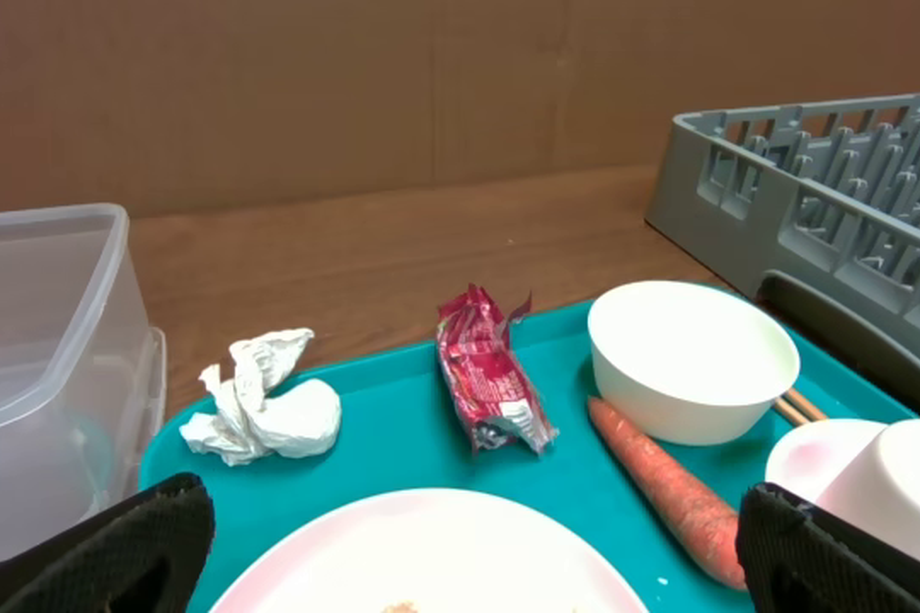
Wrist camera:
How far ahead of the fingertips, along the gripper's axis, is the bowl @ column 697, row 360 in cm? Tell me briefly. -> Around 23.3 centimeters forward.
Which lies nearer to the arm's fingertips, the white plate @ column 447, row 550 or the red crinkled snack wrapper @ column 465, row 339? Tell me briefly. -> It would be the white plate.
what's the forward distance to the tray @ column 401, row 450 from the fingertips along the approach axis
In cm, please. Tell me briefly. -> 17.3 centimeters from the fingertips.
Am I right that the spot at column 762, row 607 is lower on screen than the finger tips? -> Yes.
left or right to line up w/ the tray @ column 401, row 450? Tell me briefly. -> That's left.
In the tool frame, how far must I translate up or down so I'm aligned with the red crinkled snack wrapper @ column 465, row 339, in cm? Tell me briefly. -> Move the gripper 10.6 centimeters down.
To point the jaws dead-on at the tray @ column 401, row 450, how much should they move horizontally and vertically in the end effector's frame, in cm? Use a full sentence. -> It's 4.2 centimeters left and 13.7 centimeters down in the gripper's frame.
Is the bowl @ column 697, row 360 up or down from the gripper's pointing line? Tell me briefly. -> Move the gripper down.
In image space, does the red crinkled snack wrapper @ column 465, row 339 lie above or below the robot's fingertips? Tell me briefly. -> In the image, the red crinkled snack wrapper @ column 465, row 339 is above the robot's fingertips.
